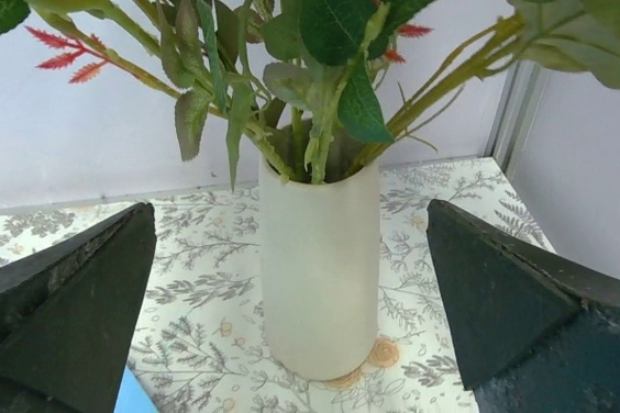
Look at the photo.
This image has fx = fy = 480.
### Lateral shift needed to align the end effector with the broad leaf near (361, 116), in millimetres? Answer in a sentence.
The lateral shift required before the jaws line up with the broad leaf near (361, 116) is 27 mm to the right.

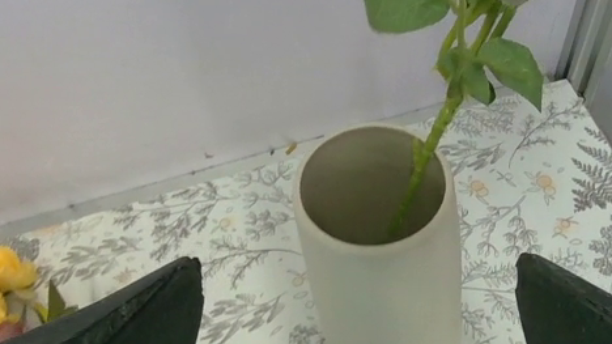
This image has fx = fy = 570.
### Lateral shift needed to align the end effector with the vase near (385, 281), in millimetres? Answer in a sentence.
The lateral shift required before the jaws line up with the vase near (385, 281) is 11 mm to the right.

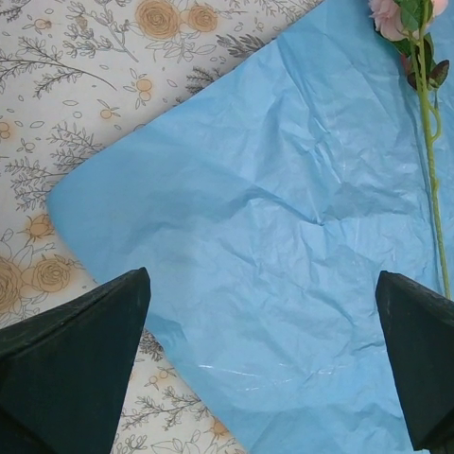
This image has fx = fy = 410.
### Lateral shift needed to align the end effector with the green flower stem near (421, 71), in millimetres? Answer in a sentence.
The lateral shift required before the jaws line up with the green flower stem near (421, 71) is 158 mm to the right.

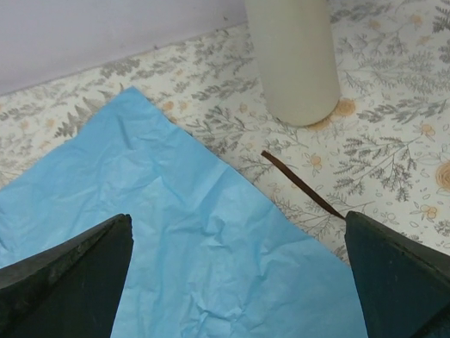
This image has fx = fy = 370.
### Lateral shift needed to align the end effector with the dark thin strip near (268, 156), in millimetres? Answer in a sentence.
The lateral shift required before the jaws line up with the dark thin strip near (268, 156) is 36 mm to the right.

